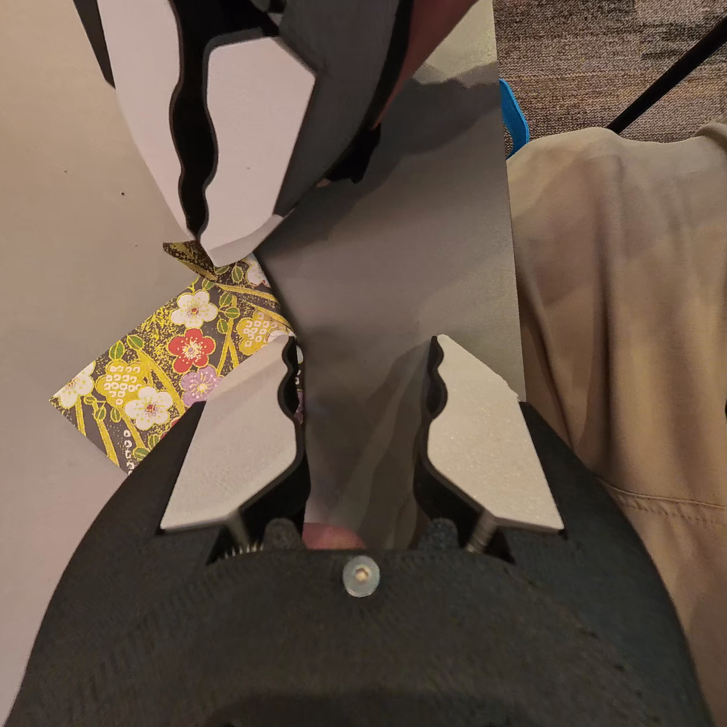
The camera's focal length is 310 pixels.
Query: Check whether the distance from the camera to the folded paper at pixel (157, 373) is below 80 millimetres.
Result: No
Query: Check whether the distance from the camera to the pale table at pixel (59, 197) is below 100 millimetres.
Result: No
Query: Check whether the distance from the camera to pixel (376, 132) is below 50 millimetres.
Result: No
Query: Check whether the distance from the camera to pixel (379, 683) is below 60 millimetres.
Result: Yes
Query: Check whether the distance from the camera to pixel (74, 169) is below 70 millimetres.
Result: No
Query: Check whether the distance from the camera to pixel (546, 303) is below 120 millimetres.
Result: No
